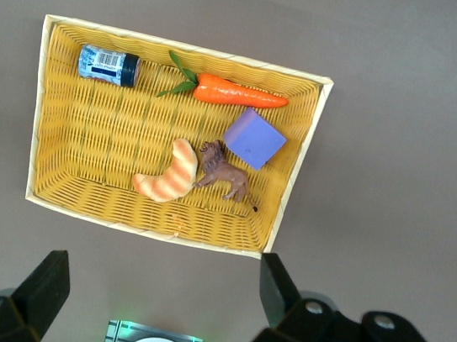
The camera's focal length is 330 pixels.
The lateral offset of the striped croissant from the gripper fingertips is 2.3 cm left.
The side-to-side move that centers the gripper on the brown basket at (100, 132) is 12.9 cm left.
The depth at the striped croissant is 50.8 cm.
